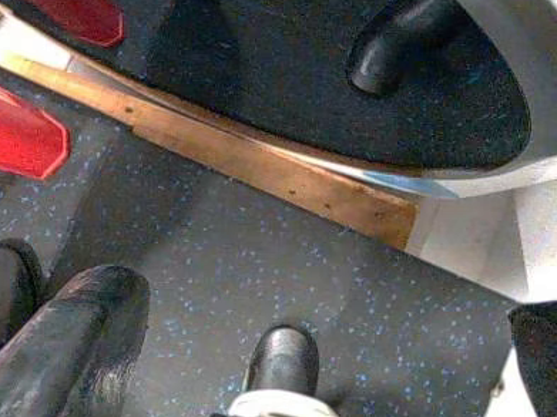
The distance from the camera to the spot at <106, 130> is twenty-four inches.
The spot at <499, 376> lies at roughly twenty-four inches from the camera.
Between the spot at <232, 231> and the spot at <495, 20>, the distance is eighteen inches.
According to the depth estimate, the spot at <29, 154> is twenty-two inches from the camera.
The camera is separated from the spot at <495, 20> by eight inches.
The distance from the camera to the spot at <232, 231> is twenty-four inches.
